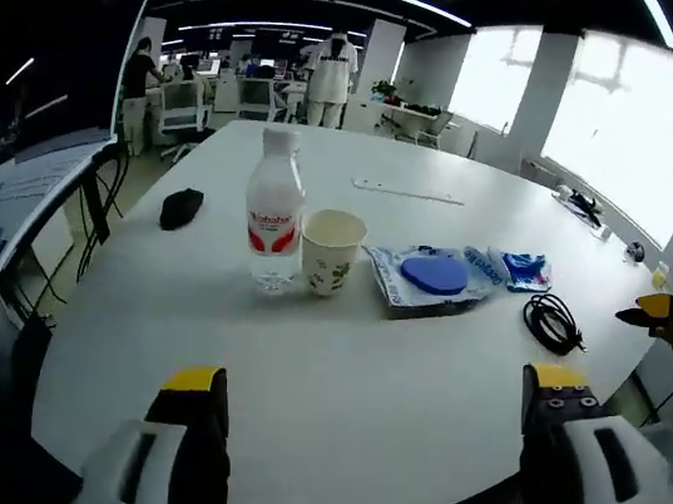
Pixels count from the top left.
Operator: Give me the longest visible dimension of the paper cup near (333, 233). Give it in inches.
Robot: Roughly 3.6 inches.
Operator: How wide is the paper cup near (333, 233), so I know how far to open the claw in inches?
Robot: Roughly 2.2 inches.
